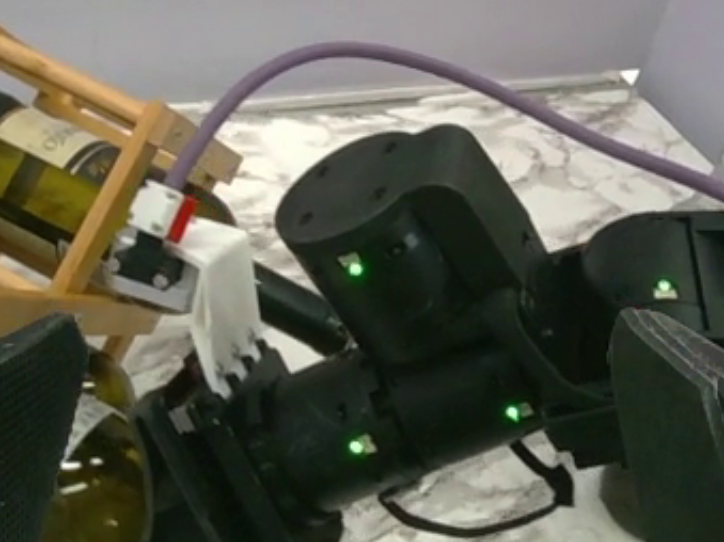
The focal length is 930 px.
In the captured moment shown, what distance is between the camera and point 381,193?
29.5 centimetres

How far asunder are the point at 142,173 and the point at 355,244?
21.4 centimetres

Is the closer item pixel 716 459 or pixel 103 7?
pixel 716 459

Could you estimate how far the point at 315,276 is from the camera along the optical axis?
30.8 cm

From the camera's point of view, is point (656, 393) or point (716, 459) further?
point (656, 393)

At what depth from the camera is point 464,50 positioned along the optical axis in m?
0.98

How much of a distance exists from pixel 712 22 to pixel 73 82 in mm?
808

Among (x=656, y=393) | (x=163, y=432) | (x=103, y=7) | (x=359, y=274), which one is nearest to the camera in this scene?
(x=656, y=393)

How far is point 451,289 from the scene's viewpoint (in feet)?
0.99

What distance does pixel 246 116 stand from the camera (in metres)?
0.88

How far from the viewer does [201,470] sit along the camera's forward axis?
350 millimetres

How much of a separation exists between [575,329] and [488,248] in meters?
0.05

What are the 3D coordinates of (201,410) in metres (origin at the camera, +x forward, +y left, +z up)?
(0.347, 0.059, -0.051)

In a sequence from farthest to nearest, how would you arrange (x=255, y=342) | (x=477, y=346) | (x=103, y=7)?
(x=103, y=7) → (x=255, y=342) → (x=477, y=346)

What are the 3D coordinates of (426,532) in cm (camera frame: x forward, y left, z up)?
(60.6, -4.2, -16.8)

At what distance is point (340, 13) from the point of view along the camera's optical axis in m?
0.88

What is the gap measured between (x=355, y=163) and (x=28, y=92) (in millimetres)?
404

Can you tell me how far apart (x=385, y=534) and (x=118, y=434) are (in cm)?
24.8

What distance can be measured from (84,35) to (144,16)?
0.05 metres

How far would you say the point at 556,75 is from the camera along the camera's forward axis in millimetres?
1071

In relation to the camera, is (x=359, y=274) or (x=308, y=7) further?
(x=308, y=7)

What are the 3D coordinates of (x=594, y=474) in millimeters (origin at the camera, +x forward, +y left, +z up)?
(668, -167, -146)

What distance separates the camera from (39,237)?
20.13 inches
